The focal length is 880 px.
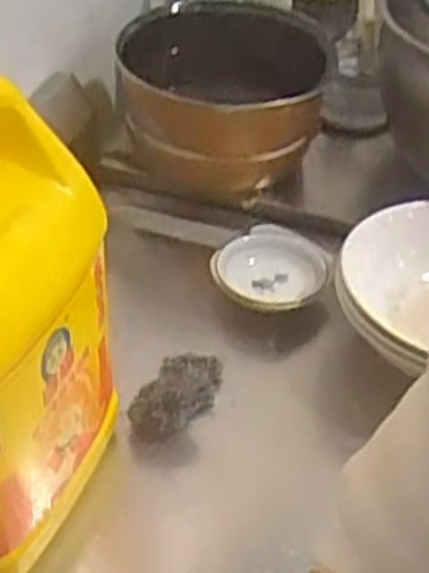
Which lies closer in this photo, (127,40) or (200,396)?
(200,396)

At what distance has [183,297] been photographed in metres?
0.771

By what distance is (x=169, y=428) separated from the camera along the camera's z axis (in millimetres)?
672

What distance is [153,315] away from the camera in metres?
0.757

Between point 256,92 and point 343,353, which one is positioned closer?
point 343,353

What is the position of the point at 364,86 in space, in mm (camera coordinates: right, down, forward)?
(153, -202, 949)

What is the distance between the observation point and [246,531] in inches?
25.13

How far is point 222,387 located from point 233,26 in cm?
37.3

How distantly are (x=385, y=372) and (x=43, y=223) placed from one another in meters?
0.344

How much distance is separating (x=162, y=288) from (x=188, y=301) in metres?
0.028

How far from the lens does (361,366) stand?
72.7cm

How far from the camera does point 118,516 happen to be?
2.059ft

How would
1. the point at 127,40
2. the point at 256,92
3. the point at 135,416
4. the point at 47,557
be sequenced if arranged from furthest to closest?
the point at 256,92 → the point at 127,40 → the point at 135,416 → the point at 47,557

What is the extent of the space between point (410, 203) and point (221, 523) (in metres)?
0.308

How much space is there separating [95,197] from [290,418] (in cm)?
27.2

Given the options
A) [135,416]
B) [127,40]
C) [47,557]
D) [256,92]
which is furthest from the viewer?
[256,92]

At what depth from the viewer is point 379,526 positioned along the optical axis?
36.7 cm

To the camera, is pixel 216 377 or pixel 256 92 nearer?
pixel 216 377

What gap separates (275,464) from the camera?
2.256ft

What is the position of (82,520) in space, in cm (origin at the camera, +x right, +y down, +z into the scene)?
(-9.3, 16.5, 60.9)

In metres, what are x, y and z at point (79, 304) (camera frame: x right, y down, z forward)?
(-0.083, 0.011, 0.538)

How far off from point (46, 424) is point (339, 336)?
11.99 inches

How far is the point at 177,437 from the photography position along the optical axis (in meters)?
0.686
